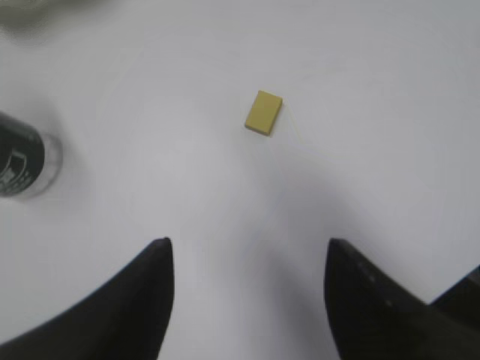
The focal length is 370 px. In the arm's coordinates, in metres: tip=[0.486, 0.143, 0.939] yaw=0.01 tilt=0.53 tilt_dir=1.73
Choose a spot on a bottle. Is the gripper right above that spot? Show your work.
Bottle: pixel (19, 154)
Where the gripper would land: (262, 247)
Offset right in the image ~ -0.161 m
Offset up in the image ~ 0.063 m
Image right, in the arm's axes = (cos(yaw), sin(yaw)) = (cos(0.01), sin(0.01)) = (1.000, 0.010)
Image up, in the arm's axes = (-sin(yaw), cos(yaw)) = (-0.010, 1.000)
Move = offset right * image right + offset up * image up = -0.161 * (1.000, 0.010) + 0.063 * (-0.010, 1.000) = (-0.162, 0.061) m
Goal = tip + move = (0.486, 0.143) + (-0.162, 0.061) = (0.324, 0.204) m
Length of the move = sqrt((-0.162)**2 + 0.061**2) = 0.173 m
Lined up (within 0.02 m)? 0.173 >= 0.02, so no
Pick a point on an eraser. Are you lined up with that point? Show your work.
Eraser: pixel (263, 113)
Where the gripper would land: (262, 247)
Offset right in the image ~ 0.001 m
Offset up in the image ~ 0.104 m
Image right, in the arm's axes = (cos(yaw), sin(yaw)) = (cos(0.01), sin(0.01)) = (1.000, 0.010)
Image up, in the arm's axes = (-sin(yaw), cos(yaw)) = (-0.010, 1.000)
Move = offset right * image right + offset up * image up = 0.001 * (1.000, 0.010) + 0.104 * (-0.010, 1.000) = (0.000, 0.104) m
Goal = tip + move = (0.486, 0.143) + (0.000, 0.104) = (0.486, 0.247) m
Length of the move = sqrt(0.000**2 + 0.104**2) = 0.104 m
Lined up (within 0.02 m)? 0.104 >= 0.02, so no
